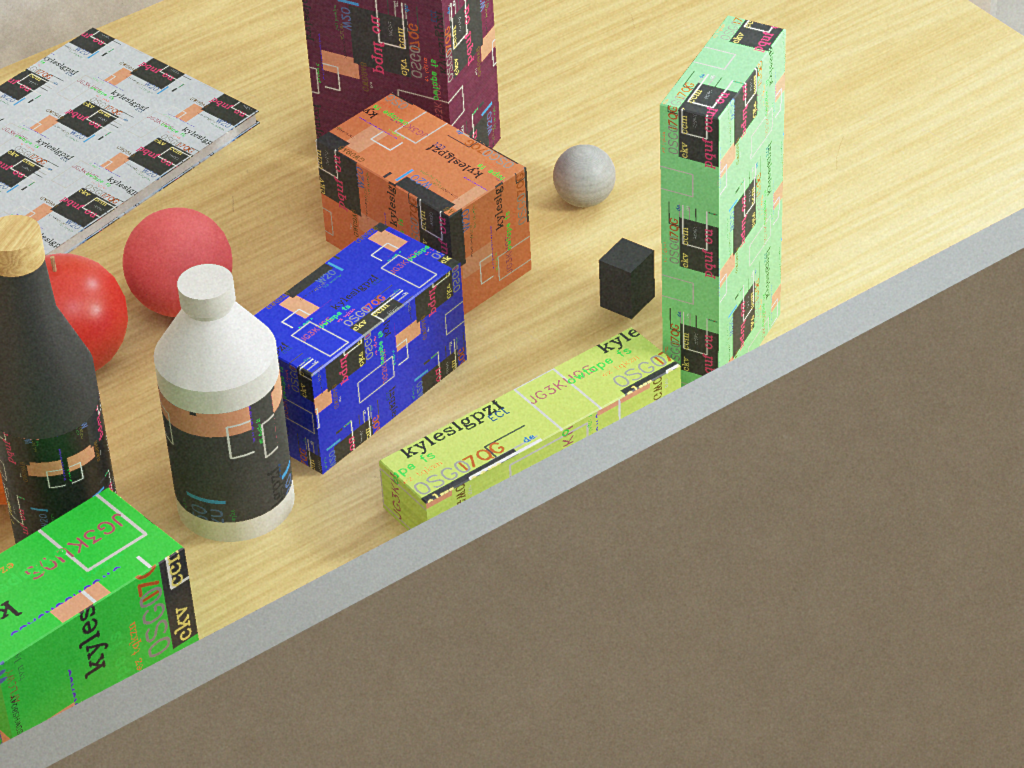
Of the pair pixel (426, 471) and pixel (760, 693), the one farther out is pixel (426, 471).
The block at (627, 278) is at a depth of 183 cm.
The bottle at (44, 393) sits 161 cm from the camera.
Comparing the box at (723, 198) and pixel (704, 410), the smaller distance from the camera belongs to pixel (704, 410).
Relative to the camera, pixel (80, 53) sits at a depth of 207 cm.
